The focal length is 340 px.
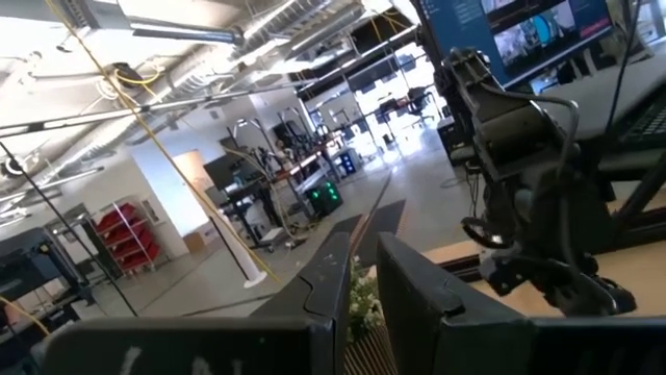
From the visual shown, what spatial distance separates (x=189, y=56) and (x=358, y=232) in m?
3.601

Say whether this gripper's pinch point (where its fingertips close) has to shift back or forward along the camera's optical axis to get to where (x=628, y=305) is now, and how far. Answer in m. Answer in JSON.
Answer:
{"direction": "forward", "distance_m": 0.181}

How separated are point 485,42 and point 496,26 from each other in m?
0.061

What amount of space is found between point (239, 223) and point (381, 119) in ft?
9.099

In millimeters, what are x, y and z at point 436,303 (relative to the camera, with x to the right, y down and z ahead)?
(19, 21, 62)

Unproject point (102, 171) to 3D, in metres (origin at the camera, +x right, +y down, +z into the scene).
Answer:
(-3.877, -0.324, 5.545)

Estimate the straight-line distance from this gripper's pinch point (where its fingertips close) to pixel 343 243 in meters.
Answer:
0.017

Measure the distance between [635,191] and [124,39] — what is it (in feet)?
12.942

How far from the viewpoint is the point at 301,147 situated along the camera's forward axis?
5581mm

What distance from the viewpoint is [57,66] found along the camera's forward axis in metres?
3.255

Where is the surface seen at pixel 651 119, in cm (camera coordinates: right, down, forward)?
(70.9, -16.0, 74.6)

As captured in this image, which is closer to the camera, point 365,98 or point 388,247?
point 388,247

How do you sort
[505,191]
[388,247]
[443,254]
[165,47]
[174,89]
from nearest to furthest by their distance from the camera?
[388,247], [505,191], [443,254], [165,47], [174,89]

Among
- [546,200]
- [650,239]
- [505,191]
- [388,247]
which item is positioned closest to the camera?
[388,247]

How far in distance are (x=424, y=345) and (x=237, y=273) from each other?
4568 mm

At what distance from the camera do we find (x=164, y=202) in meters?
5.797

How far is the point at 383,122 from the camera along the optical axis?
5516mm

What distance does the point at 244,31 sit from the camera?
15.123 ft

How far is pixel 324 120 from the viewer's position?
5.621 metres

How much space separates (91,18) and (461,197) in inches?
140.99

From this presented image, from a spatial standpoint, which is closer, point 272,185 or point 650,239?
point 650,239

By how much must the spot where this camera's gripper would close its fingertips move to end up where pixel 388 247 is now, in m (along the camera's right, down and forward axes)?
(0.005, -0.003, -0.016)

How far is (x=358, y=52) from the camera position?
5.513 meters

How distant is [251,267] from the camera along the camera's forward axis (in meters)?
3.832

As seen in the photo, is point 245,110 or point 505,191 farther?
point 245,110

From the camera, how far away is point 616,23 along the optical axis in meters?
1.105

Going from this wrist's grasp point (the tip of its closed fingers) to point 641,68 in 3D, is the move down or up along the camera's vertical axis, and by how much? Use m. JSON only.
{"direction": "up", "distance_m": 0.384}
